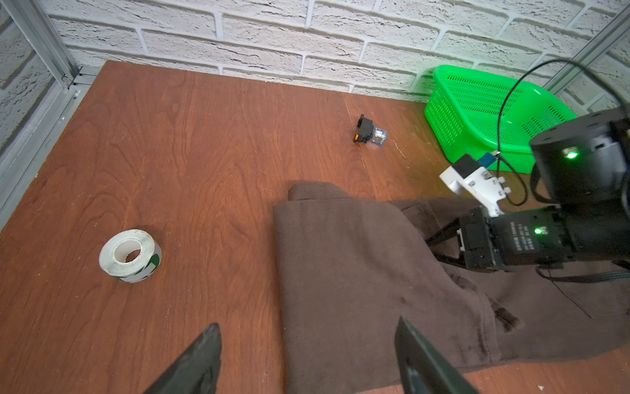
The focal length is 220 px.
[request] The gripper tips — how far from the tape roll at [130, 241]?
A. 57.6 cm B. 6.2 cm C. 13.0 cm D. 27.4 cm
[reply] D
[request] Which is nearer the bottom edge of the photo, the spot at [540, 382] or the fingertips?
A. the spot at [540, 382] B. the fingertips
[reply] A
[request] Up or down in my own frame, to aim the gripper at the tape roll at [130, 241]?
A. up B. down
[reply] B
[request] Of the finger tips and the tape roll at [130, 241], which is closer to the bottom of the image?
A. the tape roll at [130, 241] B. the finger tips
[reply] B
